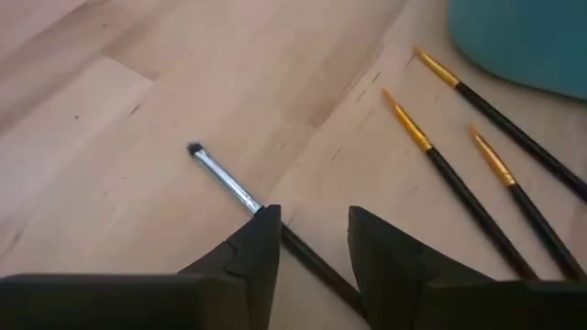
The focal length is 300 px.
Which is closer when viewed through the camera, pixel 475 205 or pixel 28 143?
pixel 475 205

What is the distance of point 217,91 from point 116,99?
0.179ft

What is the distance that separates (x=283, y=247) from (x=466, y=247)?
72 mm

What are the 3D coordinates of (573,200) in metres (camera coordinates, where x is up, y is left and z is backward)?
(-0.014, -0.119, -0.124)

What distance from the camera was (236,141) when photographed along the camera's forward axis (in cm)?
14.3

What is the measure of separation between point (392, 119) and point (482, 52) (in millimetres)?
57

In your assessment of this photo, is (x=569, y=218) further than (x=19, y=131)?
No

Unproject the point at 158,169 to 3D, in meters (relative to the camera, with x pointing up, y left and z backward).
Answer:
(-0.001, 0.061, -0.137)

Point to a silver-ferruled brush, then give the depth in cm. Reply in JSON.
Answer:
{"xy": [227, 183], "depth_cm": 13.0}

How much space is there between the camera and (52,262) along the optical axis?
0.119 m

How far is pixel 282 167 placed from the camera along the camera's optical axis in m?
0.136

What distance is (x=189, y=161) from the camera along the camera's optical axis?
0.453ft

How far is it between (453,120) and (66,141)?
0.191 m

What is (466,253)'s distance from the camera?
0.379 ft

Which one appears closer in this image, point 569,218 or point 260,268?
point 260,268

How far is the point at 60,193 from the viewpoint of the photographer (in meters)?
0.133

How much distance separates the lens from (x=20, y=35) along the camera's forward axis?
0.184 meters

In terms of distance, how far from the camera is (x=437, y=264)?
0.207ft
